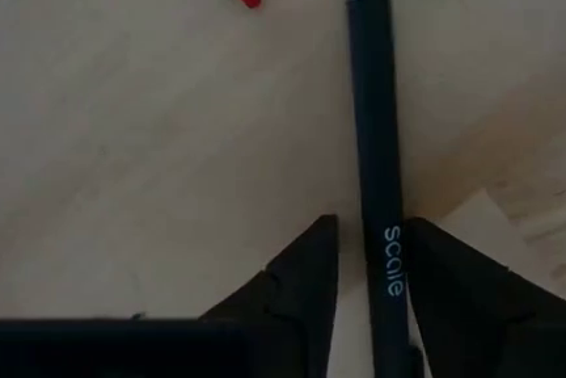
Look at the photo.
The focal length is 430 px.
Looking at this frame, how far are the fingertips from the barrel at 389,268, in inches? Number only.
0.6
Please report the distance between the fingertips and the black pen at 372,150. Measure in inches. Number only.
1.2
